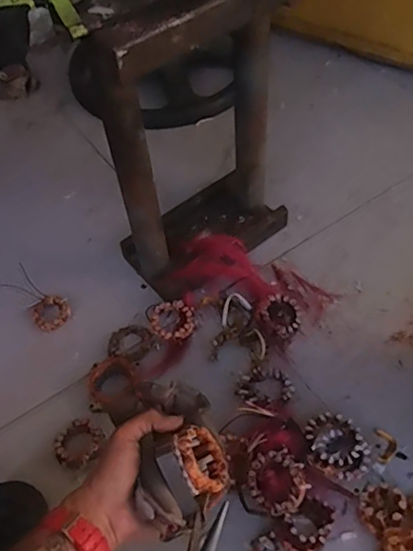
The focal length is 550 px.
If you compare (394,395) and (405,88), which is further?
(405,88)

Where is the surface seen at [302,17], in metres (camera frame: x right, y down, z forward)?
(0.195, -0.522, 1.143)

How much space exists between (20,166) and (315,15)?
0.666 m

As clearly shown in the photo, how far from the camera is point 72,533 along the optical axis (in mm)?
446

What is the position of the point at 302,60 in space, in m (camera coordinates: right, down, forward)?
(0.200, -0.447, 1.171)

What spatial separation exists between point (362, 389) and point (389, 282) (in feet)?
0.632

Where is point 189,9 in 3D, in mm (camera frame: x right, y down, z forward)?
(-17, -262, 556)

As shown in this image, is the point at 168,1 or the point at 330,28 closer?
the point at 168,1

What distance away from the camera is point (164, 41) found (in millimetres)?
543

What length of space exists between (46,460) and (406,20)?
3.360 ft

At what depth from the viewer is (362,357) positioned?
798mm

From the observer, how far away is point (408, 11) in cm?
108.2

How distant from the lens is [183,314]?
2.758 feet

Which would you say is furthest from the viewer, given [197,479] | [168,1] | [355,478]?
[355,478]

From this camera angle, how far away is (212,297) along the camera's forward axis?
0.855 metres

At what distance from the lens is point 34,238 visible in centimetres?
96.9

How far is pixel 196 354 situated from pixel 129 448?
0.311m

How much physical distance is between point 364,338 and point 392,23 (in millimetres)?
670

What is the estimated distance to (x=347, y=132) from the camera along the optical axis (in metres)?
1.067

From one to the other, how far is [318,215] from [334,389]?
0.324m

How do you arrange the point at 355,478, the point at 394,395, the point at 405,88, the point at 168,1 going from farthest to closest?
the point at 405,88, the point at 394,395, the point at 355,478, the point at 168,1

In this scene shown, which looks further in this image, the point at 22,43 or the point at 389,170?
the point at 389,170

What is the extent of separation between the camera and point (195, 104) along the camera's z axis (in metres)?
1.103
